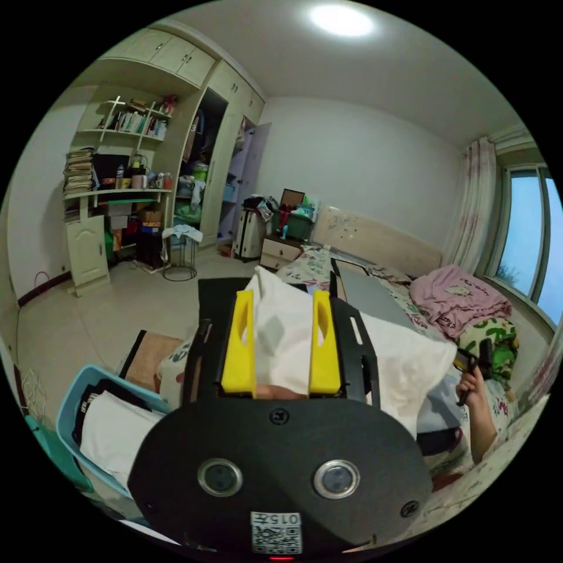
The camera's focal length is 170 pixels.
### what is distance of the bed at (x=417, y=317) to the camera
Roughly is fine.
1.1 m

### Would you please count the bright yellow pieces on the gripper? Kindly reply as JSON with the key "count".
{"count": 2}

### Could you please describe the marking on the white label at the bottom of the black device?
The label has a black-and-white QR code with some printed characters above it.

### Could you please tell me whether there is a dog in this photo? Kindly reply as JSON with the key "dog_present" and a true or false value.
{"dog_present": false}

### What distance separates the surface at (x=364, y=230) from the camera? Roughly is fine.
2.5 m

